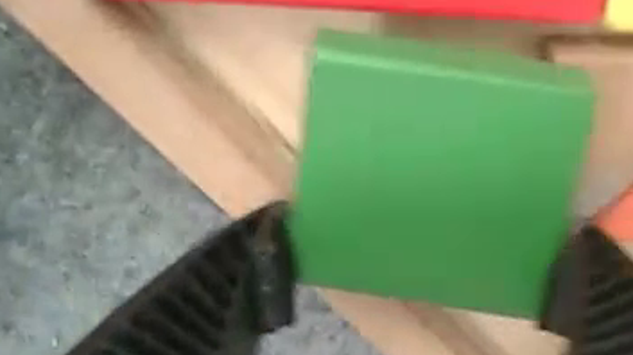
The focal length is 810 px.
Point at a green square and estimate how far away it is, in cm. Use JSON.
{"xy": [442, 160], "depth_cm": 11.4}
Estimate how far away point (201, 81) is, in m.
0.129
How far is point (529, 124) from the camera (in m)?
0.112
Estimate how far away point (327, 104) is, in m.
0.111
